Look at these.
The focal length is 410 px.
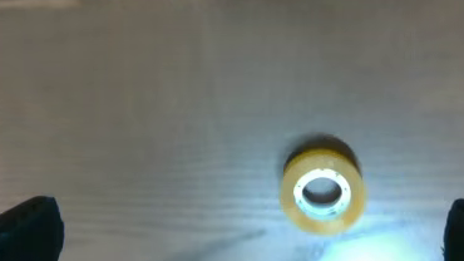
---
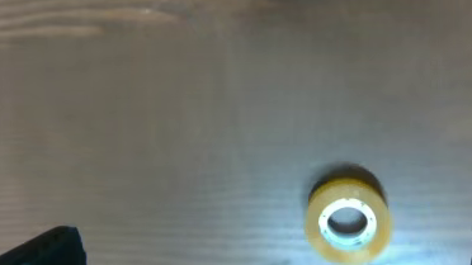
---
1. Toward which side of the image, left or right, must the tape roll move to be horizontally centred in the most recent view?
left
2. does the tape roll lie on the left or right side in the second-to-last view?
right
